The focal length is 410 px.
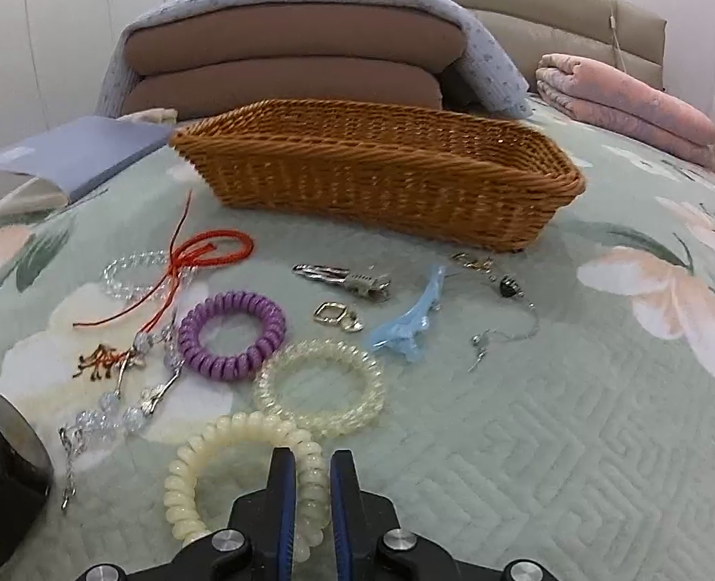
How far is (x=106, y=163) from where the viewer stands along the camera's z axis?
1.365 feet

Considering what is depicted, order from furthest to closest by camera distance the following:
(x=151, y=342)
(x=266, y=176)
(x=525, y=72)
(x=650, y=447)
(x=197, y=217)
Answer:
1. (x=525, y=72)
2. (x=197, y=217)
3. (x=266, y=176)
4. (x=151, y=342)
5. (x=650, y=447)

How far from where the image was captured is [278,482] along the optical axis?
0.09 metres

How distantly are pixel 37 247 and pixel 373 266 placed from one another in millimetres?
286

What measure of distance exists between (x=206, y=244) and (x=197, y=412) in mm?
139

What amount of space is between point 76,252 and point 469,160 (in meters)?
0.28

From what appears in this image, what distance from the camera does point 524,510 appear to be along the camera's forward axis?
0.389 ft

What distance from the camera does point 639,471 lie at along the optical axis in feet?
0.42

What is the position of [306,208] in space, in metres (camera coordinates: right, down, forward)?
(-0.036, -0.059, 0.290)

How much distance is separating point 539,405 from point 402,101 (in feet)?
2.10

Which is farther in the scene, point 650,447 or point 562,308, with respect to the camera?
point 562,308

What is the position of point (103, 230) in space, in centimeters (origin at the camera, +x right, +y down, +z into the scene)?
(-20.7, -5.8, 29.1)

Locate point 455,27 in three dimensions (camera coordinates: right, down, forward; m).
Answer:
(0.188, -0.483, 0.622)

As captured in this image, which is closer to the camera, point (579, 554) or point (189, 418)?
point (579, 554)

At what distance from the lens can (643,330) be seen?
0.21 meters

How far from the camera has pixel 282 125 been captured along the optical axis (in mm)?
404

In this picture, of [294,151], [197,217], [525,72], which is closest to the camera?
[294,151]

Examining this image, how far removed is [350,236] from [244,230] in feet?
0.24

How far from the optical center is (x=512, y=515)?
0.12 metres

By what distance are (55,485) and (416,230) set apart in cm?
25.1

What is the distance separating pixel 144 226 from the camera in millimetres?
290

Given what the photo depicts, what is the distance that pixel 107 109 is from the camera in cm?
69.4

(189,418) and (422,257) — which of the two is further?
(422,257)
